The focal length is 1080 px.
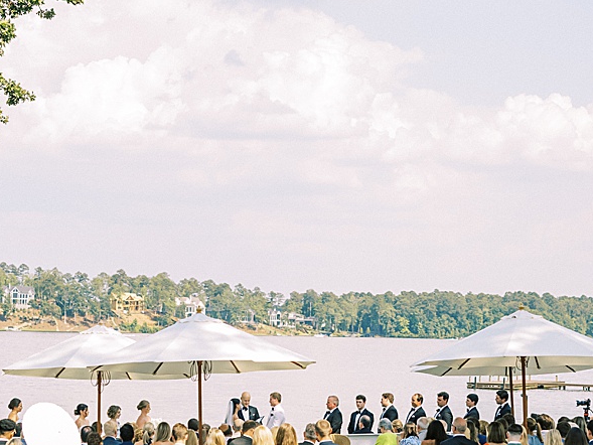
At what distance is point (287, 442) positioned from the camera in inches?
476

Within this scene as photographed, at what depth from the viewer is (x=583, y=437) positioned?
11.8 metres

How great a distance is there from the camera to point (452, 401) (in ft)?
246

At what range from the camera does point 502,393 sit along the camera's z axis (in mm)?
18171

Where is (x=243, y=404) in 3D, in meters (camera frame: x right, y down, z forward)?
(-0.89, 3.03, 17.99)

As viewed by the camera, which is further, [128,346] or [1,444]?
[128,346]

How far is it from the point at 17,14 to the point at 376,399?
53978mm

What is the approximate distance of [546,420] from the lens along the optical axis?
46.7ft

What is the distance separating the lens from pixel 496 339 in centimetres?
1494

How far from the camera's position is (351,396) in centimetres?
7024

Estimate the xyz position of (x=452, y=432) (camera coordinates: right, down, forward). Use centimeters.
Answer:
(205, 276, 1410)

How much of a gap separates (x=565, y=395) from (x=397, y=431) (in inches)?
2541

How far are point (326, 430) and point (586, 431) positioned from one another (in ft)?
11.1

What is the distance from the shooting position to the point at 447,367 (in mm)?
17551

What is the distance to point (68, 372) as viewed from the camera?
1759 cm

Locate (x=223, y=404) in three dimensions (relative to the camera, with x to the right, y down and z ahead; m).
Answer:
(-4.89, 12.12, 71.92)

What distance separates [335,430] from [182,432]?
5.14 m

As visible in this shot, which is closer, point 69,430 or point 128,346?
point 69,430

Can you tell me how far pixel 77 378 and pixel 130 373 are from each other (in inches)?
72.5

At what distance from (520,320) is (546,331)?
1.80ft
